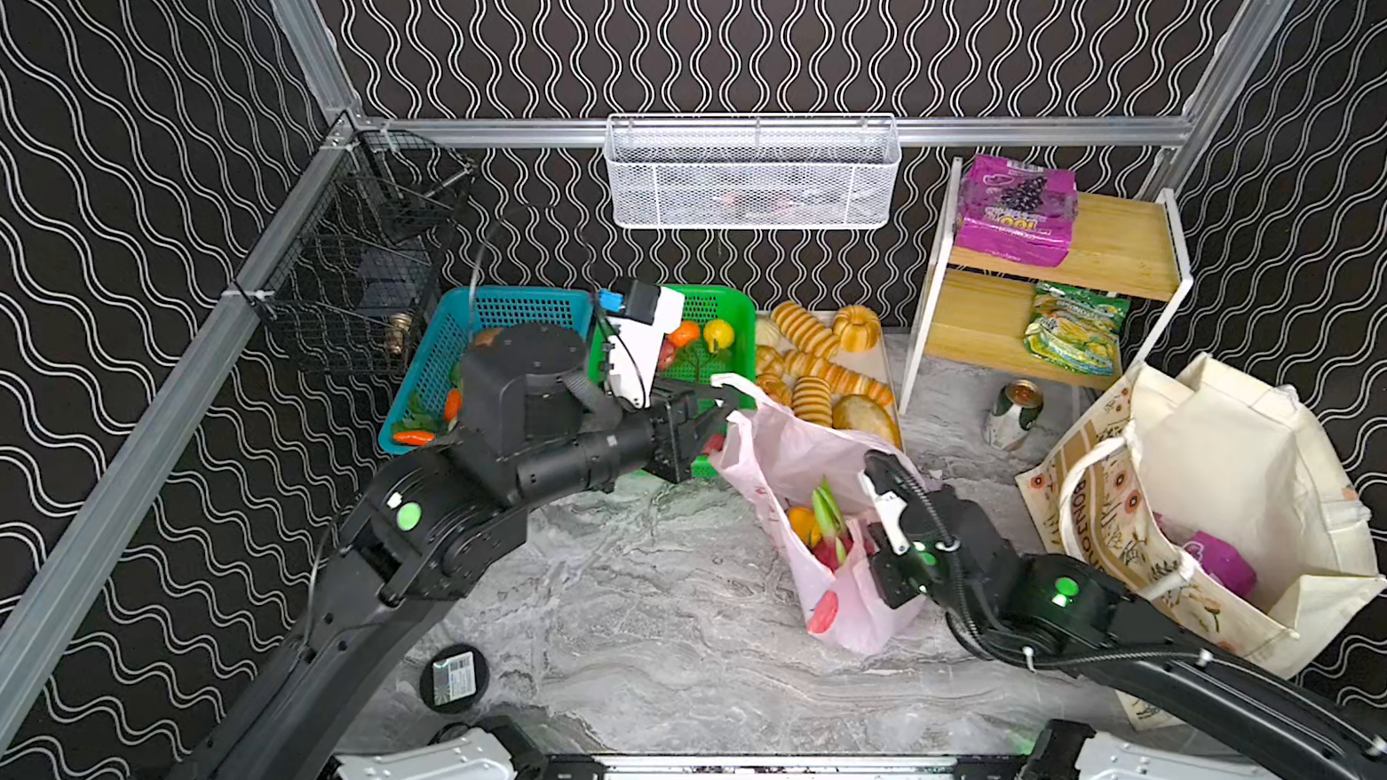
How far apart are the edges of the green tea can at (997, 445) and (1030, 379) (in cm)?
11.5
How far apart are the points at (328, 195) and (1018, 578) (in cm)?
90.9
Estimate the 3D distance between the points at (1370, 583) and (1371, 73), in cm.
52.1
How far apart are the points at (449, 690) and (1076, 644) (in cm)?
70.8
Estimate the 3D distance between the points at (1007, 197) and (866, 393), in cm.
38.5
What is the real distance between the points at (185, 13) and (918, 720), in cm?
111.6
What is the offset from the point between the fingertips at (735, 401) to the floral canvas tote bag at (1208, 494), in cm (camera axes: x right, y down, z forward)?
59.2, 11.5, 26.3
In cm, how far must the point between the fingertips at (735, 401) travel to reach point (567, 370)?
20.3
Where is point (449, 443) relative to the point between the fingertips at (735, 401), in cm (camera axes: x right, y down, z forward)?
-18.8, 2.7, -13.0
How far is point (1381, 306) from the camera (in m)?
0.67
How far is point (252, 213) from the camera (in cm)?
76.6
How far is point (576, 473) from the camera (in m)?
0.45
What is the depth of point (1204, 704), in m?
0.46
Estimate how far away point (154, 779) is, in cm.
38.7
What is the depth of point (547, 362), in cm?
38.9
